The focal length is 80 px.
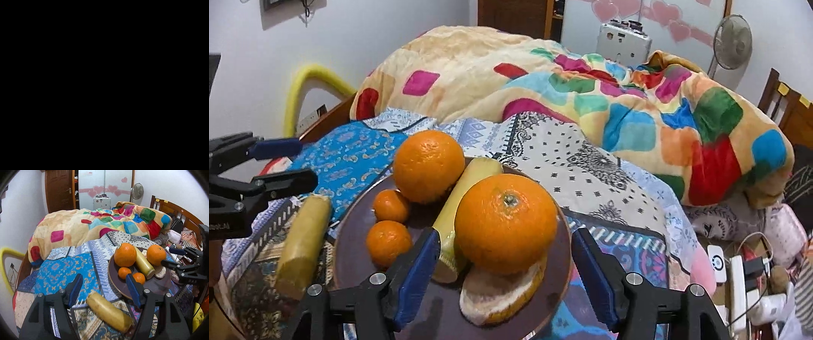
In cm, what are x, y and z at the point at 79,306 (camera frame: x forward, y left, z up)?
(15.0, 5.7, -11.8)

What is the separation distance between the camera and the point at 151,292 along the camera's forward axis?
0.067 m

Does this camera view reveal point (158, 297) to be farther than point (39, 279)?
No

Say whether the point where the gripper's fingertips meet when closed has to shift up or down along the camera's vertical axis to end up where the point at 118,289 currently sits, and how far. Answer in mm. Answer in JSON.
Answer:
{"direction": "down", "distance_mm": 41}

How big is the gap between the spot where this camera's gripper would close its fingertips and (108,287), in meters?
0.076

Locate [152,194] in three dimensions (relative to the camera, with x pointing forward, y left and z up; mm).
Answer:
(1112, -1002, 1252)

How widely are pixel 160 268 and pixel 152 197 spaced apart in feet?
5.645

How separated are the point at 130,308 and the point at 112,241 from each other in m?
0.303

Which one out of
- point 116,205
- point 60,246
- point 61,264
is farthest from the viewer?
point 116,205

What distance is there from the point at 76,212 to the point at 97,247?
60.1 centimetres

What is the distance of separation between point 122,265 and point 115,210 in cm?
98.9

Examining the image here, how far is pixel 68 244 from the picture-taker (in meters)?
0.411

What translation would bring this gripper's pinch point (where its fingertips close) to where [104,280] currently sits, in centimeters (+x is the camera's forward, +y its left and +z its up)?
(7.1, 0.1, -3.5)

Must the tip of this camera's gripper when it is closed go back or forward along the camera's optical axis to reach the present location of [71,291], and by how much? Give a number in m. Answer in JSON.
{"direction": "back", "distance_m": 0.057}

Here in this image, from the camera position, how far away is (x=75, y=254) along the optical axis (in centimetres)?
37.0

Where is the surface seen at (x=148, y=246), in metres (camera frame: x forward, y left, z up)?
(0.303, -0.185, 0.033)

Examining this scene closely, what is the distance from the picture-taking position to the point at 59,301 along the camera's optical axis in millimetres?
56

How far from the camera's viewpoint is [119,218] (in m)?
0.629

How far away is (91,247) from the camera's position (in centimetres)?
39.8

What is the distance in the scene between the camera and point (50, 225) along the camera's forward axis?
461 millimetres

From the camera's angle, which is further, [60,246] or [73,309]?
[60,246]

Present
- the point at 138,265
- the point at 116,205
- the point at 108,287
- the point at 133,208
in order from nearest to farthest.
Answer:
1. the point at 108,287
2. the point at 138,265
3. the point at 133,208
4. the point at 116,205

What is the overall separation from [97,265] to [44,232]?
488 mm

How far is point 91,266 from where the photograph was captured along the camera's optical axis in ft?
0.776

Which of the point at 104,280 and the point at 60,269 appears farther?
the point at 60,269

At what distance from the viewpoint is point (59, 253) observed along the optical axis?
1.094 ft

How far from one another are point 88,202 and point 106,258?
1889 mm
